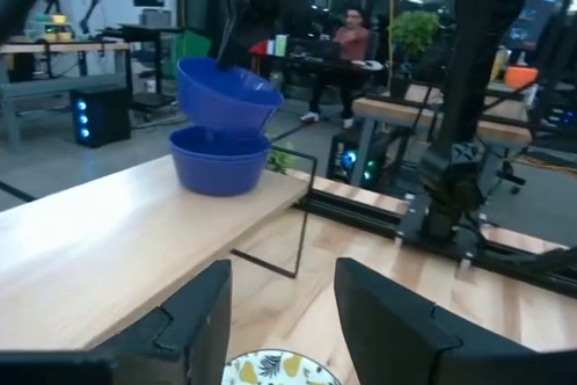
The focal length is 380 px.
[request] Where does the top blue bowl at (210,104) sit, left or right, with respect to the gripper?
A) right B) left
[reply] B) left
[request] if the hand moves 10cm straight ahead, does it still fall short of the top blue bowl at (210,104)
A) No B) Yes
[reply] B) Yes
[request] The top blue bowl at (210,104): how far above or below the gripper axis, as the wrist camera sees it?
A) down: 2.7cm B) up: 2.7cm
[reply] B) up: 2.7cm
